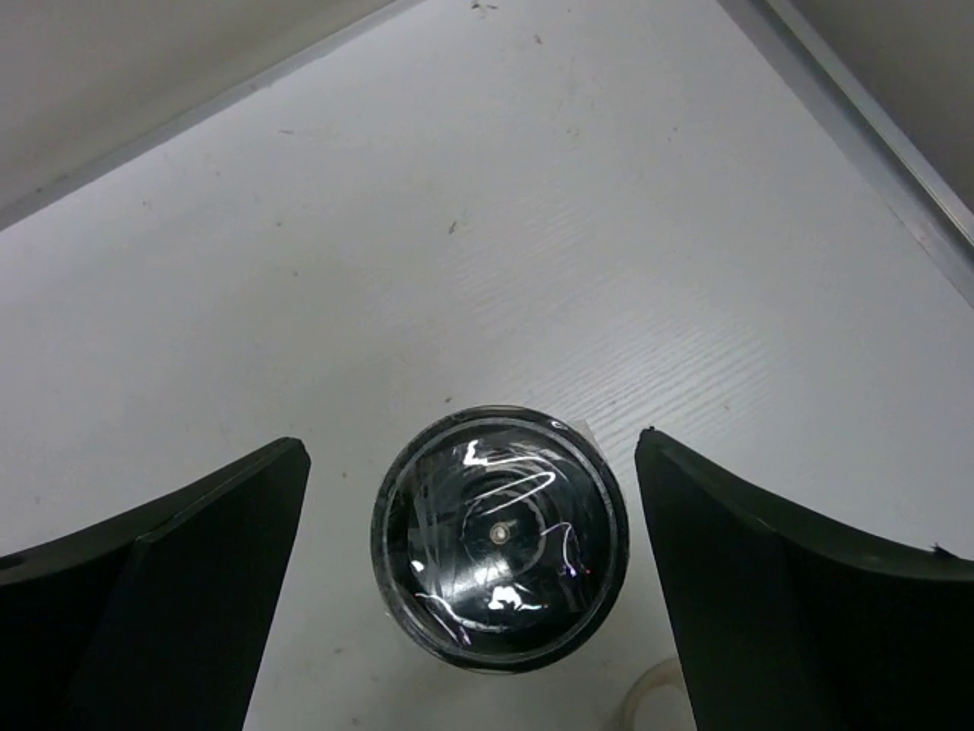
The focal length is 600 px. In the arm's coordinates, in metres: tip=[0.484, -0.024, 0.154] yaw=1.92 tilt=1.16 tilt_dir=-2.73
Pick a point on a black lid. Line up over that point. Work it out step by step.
Black lid: at (499, 535)
Spot straight below the gripper: (469, 448)
Gap right in the image: about 0.006 m
Gap up in the image: about -0.021 m
Image right, in the arm's axes = (cos(yaw), sin(yaw)) = (cos(1.92), sin(1.92)) = (-0.342, 0.940)
Image up, in the arm's axes = (-sin(yaw), cos(yaw)) = (-0.940, -0.342)
Move = gap right * image right + gap up * image up = 0.006 * (-0.342, 0.940) + (-0.021) * (-0.940, -0.342) = (0.018, 0.013) m
Target = tip + move = (0.484, -0.024) + (0.018, 0.013) = (0.502, -0.011) m
Length of the move = sqrt(0.018^2 + 0.013^2) = 0.022 m
Lined up before moving (within 0.02 m)? 0.022 >= 0.02, so no
